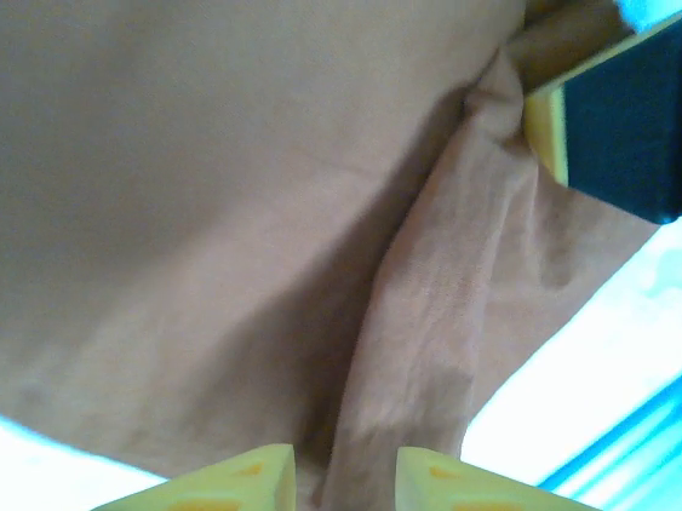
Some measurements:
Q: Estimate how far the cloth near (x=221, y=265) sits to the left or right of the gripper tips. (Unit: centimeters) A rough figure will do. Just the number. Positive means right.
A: -4
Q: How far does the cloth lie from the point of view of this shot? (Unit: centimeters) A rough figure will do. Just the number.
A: 17
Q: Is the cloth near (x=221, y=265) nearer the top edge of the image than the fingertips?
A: yes
